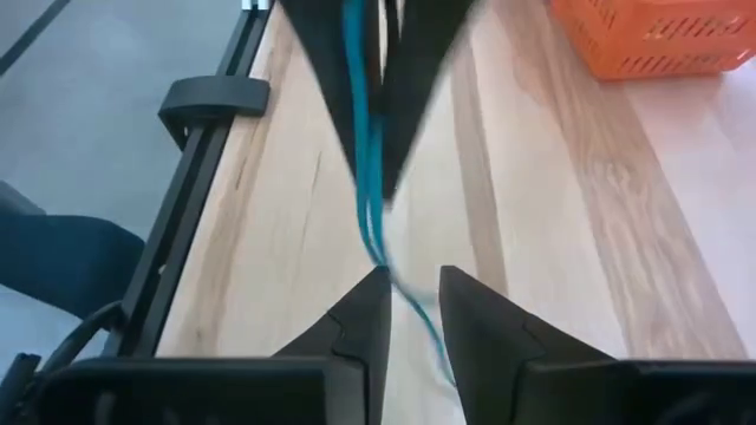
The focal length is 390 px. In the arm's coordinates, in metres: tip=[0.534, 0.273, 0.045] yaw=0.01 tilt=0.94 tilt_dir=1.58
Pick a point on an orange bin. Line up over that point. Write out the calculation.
Orange bin: pixel (642, 39)
Where the gripper would land: (406, 334)
Error right in the picture ≈ 0.129 m
Error up in the picture ≈ 0.148 m
Picture right, in the arm's axes = (cos(yaw), sin(yaw)) = (cos(0.01), sin(0.01)) = (1.000, 0.010)
Picture up, in the arm's axes = (-sin(yaw), cos(yaw)) = (-0.010, 1.000)
Move = error right · picture right + error up · picture up = 0.129 · (1.000, 0.010) + 0.148 · (-0.010, 1.000) = (0.128, 0.149) m
Target = tip + move = (0.534, 0.273) + (0.128, 0.149) = (0.662, 0.422) m
Distance to move = √(0.128² + 0.149²) = 0.196 m
Already lined up (within 0.02 m)? 0.196 ≥ 0.02, so no
